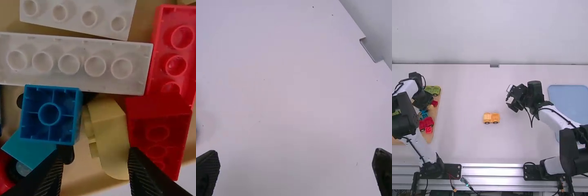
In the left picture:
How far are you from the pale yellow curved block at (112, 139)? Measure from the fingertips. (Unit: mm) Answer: roughly 16mm
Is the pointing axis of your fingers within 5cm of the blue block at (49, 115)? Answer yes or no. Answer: yes
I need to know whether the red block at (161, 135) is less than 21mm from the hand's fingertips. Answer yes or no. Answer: no
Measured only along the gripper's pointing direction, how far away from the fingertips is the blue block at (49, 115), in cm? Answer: roughly 0.8cm
